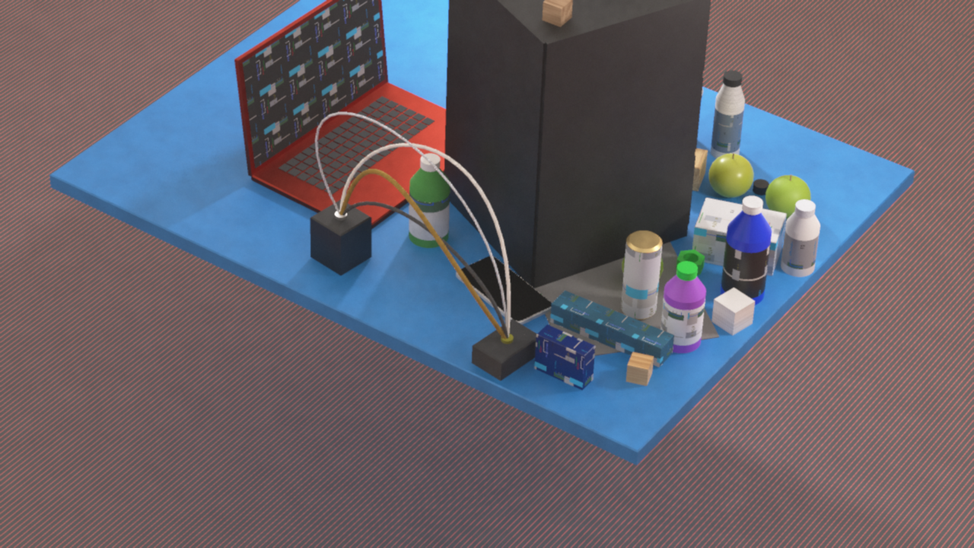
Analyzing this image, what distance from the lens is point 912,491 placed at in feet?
15.373

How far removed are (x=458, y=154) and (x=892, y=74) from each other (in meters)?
1.838

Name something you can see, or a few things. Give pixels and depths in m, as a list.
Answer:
- block (733, 311): 3.962 m
- phone (520, 291): 4.038 m

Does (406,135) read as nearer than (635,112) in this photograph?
No

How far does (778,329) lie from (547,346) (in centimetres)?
124.5

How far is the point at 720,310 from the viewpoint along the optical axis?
398.2cm

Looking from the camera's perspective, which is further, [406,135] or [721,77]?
[721,77]

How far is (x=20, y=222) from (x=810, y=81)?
1697 mm

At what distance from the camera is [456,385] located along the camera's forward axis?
487.2 centimetres

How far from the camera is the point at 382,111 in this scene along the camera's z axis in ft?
14.418

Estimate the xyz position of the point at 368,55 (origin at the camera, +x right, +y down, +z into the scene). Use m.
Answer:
(-0.195, -0.359, 4.397)

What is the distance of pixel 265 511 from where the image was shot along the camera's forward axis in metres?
4.595

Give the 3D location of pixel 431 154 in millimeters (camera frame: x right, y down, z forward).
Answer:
(-84, -181, 4073)

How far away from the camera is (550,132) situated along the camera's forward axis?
3.887 m

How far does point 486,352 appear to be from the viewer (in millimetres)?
3879

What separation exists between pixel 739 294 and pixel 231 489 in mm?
1096

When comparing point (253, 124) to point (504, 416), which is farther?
point (504, 416)

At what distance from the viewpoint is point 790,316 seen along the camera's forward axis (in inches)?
199.23
